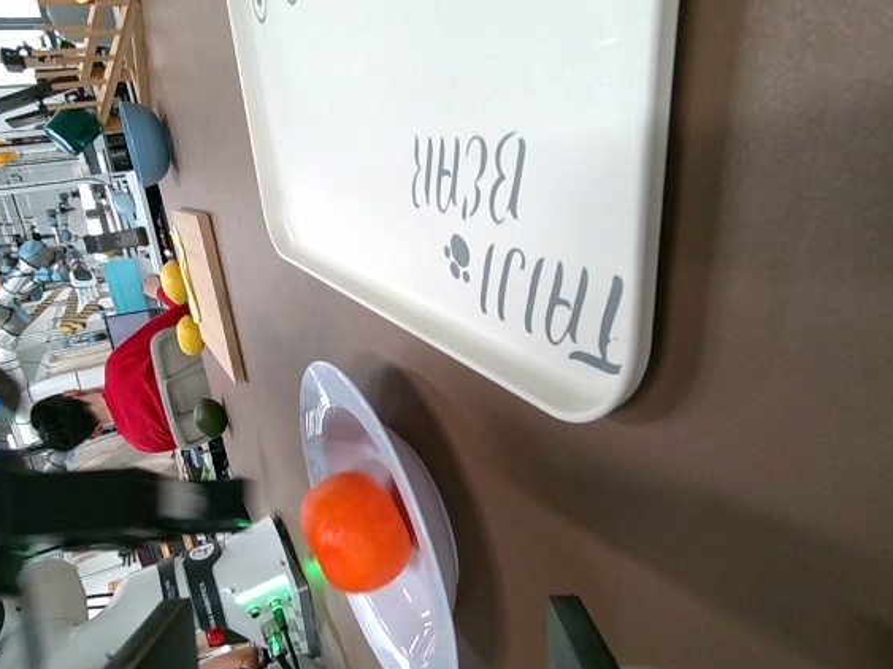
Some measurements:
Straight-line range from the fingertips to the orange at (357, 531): 188 millimetres.
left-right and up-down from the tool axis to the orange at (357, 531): Left by 19 millimetres, down by 46 millimetres.
